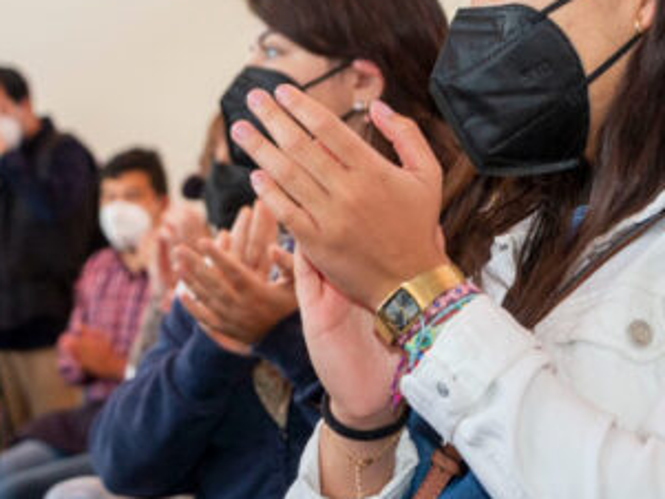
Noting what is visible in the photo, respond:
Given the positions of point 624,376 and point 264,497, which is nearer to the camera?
point 624,376

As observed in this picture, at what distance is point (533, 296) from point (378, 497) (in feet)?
0.82

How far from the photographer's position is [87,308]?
5.04 metres

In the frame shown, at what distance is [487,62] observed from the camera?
1.30 meters

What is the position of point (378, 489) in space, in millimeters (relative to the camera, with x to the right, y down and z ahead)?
(44, 225, 1407)

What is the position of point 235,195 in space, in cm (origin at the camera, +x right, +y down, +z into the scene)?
(-16, -9, 252)

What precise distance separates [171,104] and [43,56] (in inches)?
26.8

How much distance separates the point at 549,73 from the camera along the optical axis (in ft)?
4.20

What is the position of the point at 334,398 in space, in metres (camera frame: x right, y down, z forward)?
(0.00, 0.14, 1.39)

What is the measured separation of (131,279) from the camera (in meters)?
5.02

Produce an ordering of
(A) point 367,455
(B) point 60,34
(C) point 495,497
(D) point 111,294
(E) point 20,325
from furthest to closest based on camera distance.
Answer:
1. (B) point 60,34
2. (E) point 20,325
3. (D) point 111,294
4. (A) point 367,455
5. (C) point 495,497

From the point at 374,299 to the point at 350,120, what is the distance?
1.06 metres

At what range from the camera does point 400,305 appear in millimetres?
1136

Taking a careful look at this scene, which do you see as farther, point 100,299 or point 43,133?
point 43,133

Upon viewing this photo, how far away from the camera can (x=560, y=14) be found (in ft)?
4.20

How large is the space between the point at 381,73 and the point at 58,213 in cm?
392

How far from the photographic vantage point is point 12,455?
426 cm

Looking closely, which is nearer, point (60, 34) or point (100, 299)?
point (100, 299)

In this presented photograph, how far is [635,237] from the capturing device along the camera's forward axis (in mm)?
1221

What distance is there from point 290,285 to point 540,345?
0.83 m

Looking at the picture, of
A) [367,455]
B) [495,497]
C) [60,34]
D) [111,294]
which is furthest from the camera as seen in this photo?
[60,34]

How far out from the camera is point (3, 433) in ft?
18.6

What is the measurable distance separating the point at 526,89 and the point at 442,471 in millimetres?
337
